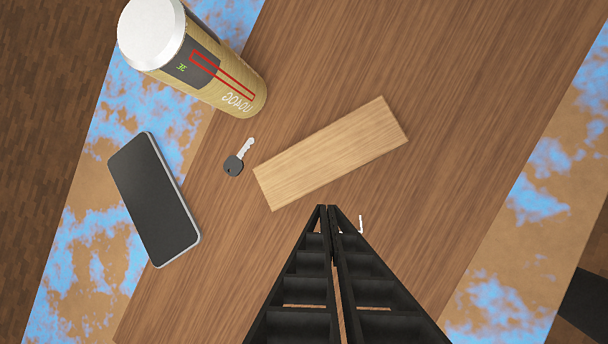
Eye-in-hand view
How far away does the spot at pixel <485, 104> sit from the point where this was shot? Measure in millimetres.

230 millimetres

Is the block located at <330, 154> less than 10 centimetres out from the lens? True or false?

False

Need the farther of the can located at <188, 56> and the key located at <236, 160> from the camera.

The key

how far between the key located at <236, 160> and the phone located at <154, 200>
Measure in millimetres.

115 millimetres

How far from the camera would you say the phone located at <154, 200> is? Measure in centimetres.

30.8 centimetres

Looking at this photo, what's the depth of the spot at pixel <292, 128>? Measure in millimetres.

276 millimetres

